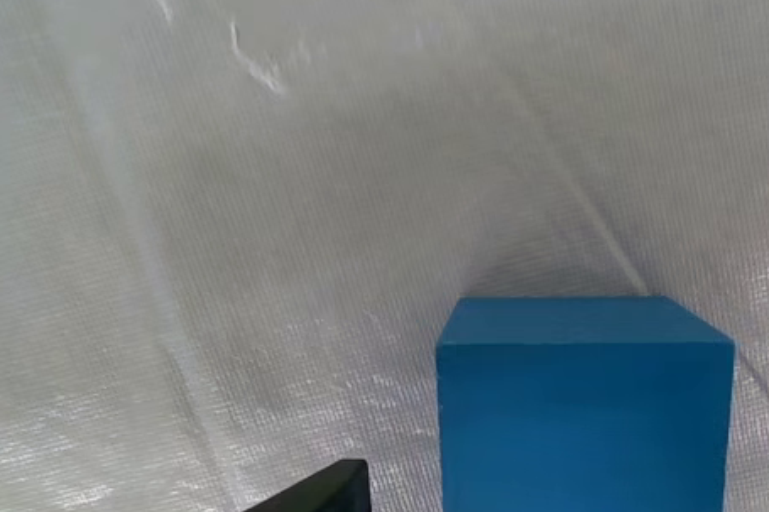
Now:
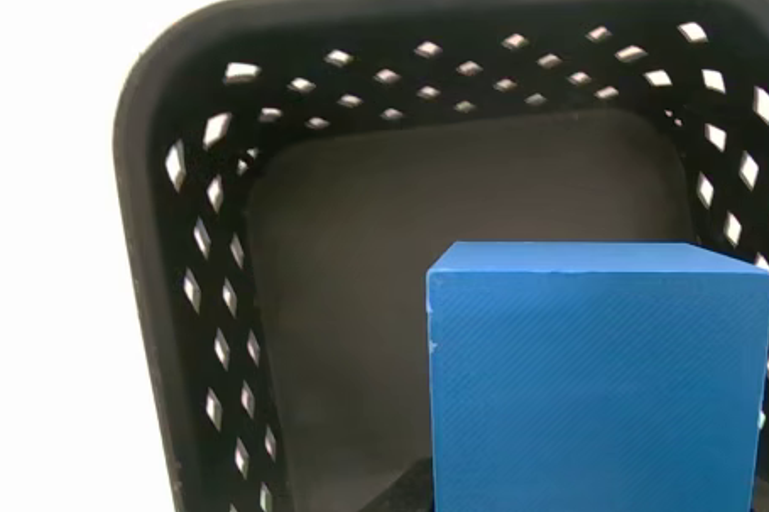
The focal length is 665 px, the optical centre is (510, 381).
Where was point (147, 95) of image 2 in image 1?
out of view
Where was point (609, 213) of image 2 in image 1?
out of view
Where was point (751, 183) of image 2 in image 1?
out of view
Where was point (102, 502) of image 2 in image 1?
out of view
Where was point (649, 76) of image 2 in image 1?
out of view
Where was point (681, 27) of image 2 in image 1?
out of view
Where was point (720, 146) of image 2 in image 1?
out of view
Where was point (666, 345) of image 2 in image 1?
moved
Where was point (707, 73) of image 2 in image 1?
out of view
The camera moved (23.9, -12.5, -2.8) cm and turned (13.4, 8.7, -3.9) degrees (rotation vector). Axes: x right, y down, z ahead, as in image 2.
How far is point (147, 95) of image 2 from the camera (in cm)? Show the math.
Match in image 1: out of view, so can't triangulate
Depth ≈ 11.7 cm
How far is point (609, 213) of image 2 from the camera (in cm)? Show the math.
Match in image 1: out of view, so can't triangulate
Depth ≈ 18.5 cm
